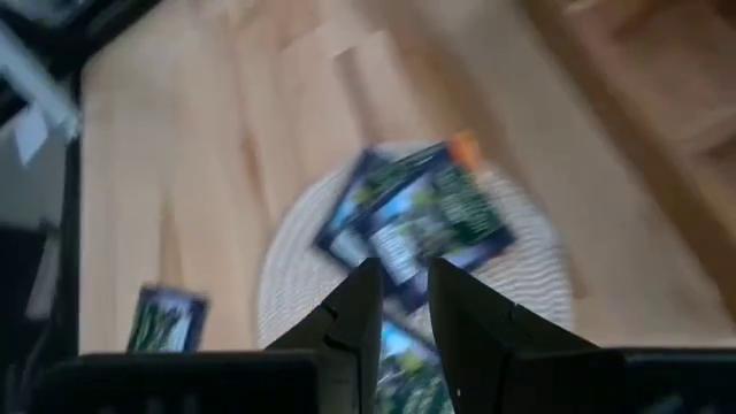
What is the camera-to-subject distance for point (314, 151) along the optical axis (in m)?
0.283

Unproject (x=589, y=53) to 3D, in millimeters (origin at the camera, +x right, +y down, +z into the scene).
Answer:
(104, -74, 178)

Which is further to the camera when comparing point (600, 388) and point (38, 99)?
point (38, 99)

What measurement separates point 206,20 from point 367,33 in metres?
0.203

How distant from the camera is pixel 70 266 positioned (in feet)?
1.219

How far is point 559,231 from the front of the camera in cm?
20.0

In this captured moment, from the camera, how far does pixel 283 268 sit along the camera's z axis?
10.22 inches

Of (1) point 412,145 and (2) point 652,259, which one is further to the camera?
(1) point 412,145

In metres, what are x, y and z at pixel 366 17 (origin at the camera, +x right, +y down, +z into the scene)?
(-0.006, -0.152, 0.298)

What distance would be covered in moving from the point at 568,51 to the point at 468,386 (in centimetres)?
21.6

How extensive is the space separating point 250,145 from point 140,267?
0.148 meters

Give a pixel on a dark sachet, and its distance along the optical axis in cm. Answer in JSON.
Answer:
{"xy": [431, 213], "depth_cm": 20.7}

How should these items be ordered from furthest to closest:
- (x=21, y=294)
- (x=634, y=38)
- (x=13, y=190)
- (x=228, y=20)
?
(x=13, y=190)
(x=21, y=294)
(x=228, y=20)
(x=634, y=38)

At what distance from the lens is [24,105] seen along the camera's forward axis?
499 millimetres

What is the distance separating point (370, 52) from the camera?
28.6 cm

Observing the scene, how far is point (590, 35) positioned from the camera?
175mm

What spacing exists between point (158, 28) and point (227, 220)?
0.278m

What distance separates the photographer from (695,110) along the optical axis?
18.4cm
